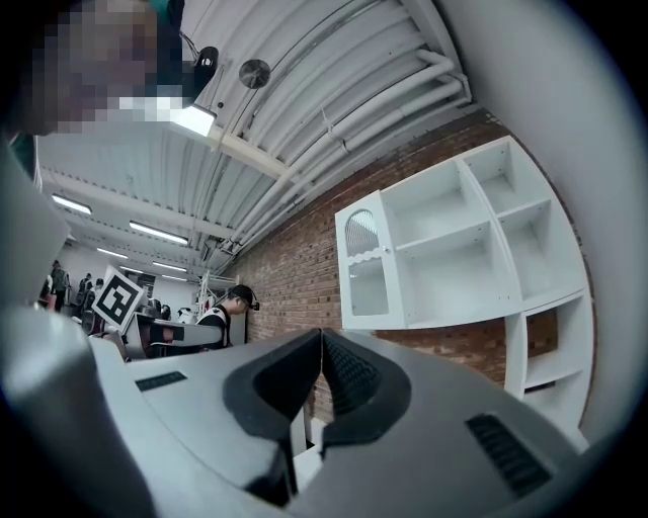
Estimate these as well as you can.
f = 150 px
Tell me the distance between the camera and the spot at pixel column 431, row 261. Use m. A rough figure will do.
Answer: 0.7 meters
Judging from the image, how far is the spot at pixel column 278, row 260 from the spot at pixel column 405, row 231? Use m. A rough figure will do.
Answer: 1.5 meters
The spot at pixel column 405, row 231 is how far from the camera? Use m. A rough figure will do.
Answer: 0.8 meters
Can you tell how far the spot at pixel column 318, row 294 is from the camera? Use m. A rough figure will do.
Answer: 1.3 meters
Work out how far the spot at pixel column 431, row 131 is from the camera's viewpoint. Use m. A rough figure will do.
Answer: 0.8 meters
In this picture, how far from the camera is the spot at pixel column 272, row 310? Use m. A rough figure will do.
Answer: 1.7 meters
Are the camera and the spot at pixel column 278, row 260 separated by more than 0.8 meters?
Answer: yep
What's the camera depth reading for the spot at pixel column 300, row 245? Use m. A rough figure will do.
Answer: 1.6 meters
